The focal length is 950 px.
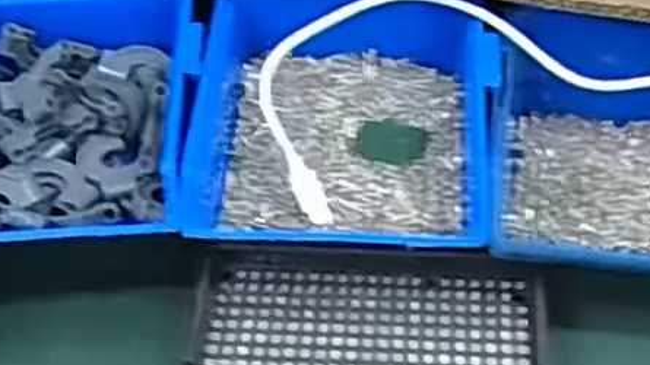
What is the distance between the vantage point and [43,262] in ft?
1.279

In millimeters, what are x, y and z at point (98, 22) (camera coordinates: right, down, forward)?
(-106, -75, 456)

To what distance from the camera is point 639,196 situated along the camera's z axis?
406mm

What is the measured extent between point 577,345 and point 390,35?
0.558 ft

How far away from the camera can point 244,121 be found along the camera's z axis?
43.2 cm

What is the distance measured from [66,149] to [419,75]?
164 millimetres

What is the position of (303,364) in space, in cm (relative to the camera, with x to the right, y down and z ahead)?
(-0.8, 6.9, 36.1)

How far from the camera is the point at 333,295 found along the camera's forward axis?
0.381m

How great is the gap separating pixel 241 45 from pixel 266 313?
130 millimetres

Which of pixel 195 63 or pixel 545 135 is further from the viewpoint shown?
pixel 545 135

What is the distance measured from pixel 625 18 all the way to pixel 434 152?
0.316ft

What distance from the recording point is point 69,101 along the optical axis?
0.437 metres

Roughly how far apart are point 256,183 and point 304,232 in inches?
1.36

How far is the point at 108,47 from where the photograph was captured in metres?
0.456

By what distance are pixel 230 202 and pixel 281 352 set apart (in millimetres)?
71

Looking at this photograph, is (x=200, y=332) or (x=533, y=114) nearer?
(x=200, y=332)

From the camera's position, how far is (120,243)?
15.16 inches

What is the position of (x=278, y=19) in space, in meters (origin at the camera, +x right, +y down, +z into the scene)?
(-0.022, -0.076, 0.449)

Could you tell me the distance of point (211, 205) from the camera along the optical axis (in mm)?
397

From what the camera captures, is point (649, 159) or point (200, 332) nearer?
point (200, 332)

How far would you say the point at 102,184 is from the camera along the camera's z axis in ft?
1.389
